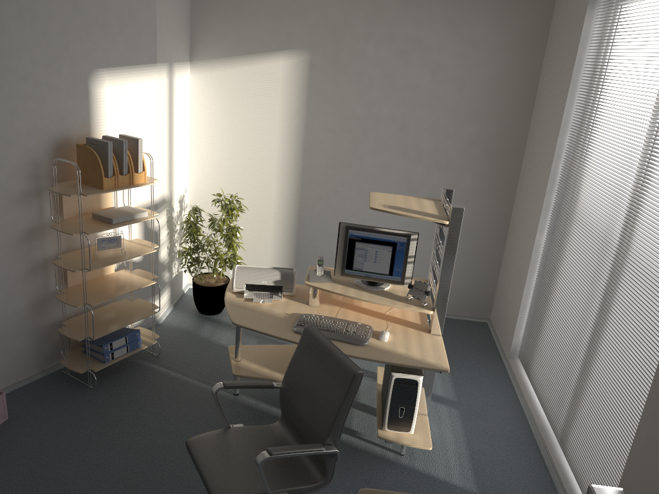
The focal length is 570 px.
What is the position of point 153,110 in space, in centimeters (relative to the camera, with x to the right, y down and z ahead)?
(-133, -103, 431)

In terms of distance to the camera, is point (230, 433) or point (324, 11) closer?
point (230, 433)

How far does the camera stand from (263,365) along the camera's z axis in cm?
391

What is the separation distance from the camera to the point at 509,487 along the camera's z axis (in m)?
3.40

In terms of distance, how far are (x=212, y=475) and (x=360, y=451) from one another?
1304 mm

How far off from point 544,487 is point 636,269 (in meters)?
1.45

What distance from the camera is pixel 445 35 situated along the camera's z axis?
187 inches

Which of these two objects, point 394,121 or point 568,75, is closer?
point 568,75

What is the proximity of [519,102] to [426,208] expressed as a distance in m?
1.93

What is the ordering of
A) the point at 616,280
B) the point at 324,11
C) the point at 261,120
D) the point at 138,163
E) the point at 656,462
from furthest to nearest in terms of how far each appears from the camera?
the point at 261,120, the point at 324,11, the point at 138,163, the point at 616,280, the point at 656,462

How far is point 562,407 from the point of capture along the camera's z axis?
3717 mm

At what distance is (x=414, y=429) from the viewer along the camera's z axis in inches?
143

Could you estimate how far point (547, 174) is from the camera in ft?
14.2

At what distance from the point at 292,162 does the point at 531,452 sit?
10.1 feet

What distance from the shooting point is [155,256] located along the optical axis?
15.4ft

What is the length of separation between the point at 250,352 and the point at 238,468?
4.93 feet

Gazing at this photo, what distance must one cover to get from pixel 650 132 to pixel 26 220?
3.71 metres

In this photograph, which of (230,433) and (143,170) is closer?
(230,433)

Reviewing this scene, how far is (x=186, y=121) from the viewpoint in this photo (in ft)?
16.7

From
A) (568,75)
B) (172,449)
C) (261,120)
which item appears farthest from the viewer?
(261,120)

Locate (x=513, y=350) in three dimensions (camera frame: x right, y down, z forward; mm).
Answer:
(1541, 868, 4769)

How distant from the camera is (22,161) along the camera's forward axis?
3529 mm

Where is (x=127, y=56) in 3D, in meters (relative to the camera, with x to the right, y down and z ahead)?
(-1.41, -1.34, 4.00)
